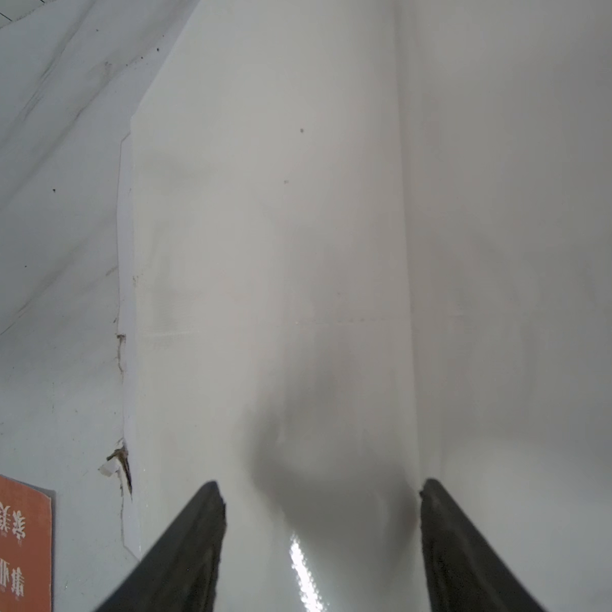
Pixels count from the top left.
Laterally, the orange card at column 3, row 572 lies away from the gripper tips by 25 cm left.
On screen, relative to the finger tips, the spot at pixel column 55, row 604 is lower.
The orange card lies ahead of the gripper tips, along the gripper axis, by 9 cm.
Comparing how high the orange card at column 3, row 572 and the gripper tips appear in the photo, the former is lower.
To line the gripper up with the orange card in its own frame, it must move 21 cm down.
